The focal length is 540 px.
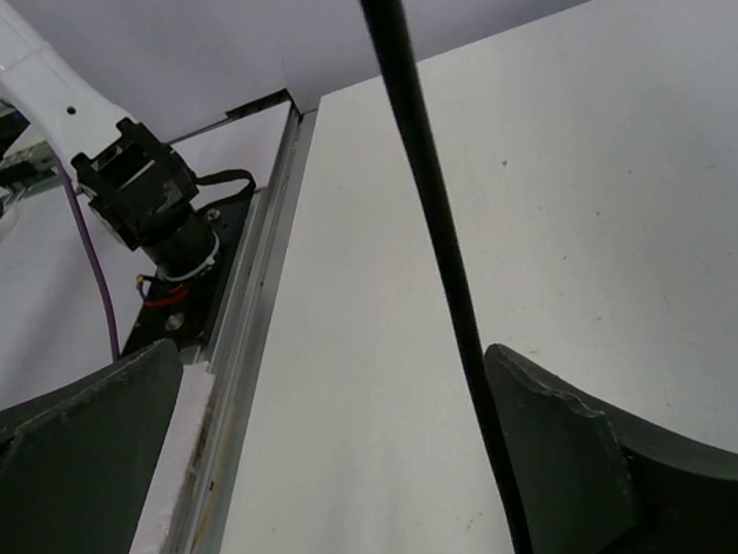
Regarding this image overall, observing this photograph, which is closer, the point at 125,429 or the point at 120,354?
the point at 125,429

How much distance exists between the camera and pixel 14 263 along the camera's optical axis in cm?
73.2

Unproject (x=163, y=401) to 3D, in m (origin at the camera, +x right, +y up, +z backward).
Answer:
(-0.051, -0.031, -0.132)

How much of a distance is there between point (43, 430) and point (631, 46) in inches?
23.05

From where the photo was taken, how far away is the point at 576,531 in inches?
3.49

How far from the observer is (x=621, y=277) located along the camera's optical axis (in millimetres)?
350

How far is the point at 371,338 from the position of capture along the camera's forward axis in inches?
15.52

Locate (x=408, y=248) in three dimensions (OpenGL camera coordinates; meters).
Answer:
(0.032, 0.023, -0.445)

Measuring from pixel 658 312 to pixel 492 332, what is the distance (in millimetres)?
99

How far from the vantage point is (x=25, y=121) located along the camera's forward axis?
1.221m

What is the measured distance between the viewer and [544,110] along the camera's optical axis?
50.4 centimetres

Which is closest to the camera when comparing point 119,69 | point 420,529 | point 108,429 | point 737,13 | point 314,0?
point 108,429

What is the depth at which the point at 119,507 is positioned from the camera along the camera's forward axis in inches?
4.14

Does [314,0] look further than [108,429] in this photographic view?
Yes

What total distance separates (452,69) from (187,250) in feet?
1.189

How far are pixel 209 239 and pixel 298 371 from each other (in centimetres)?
18.6

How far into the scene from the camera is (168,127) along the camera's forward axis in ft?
2.588
